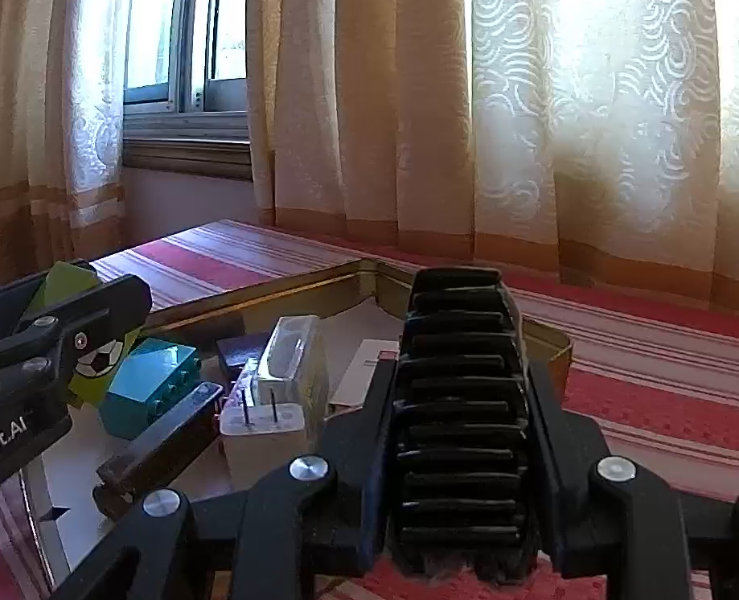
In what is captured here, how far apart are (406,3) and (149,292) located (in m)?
0.419

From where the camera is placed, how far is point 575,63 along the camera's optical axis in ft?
1.384

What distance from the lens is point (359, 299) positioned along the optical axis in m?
0.409

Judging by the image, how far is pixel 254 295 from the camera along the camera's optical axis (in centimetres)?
34.7

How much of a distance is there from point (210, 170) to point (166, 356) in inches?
23.07

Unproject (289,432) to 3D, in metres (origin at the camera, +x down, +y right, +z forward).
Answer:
(0.056, -0.035, 0.202)

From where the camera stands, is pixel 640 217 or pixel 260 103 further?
pixel 260 103

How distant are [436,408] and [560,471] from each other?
0.027 m

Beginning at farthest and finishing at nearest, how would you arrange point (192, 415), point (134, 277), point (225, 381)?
point (225, 381) > point (192, 415) > point (134, 277)

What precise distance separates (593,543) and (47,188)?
1136 mm

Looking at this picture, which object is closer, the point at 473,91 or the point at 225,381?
the point at 225,381

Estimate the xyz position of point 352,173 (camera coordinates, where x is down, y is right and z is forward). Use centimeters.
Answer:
(-14.6, -2.2, 56.3)

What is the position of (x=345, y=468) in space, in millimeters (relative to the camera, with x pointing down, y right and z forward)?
(29, -5, 82)

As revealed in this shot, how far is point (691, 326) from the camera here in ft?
1.239

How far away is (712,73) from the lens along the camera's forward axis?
0.315 meters

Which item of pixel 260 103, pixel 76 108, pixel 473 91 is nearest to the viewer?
pixel 473 91

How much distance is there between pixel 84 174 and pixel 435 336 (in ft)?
3.113

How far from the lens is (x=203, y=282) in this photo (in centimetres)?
48.8

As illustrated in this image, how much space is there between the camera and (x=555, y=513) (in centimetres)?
7.0

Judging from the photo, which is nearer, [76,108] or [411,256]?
[411,256]

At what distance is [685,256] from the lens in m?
0.397

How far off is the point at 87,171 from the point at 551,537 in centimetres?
99.6

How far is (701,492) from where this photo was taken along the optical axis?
0.672ft
